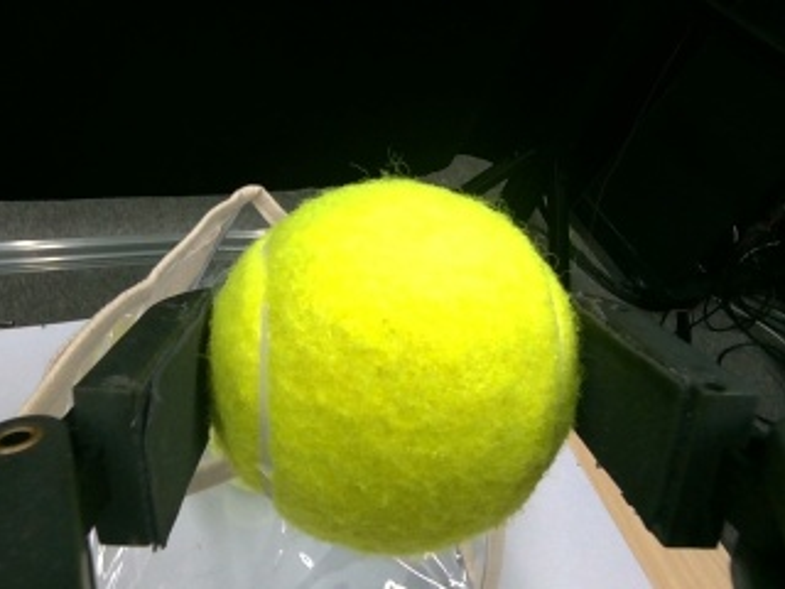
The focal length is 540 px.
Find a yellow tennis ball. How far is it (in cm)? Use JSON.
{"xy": [393, 342], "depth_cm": 6.9}
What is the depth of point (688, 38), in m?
1.15
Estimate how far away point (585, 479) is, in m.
0.41
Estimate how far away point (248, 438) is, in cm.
8.0
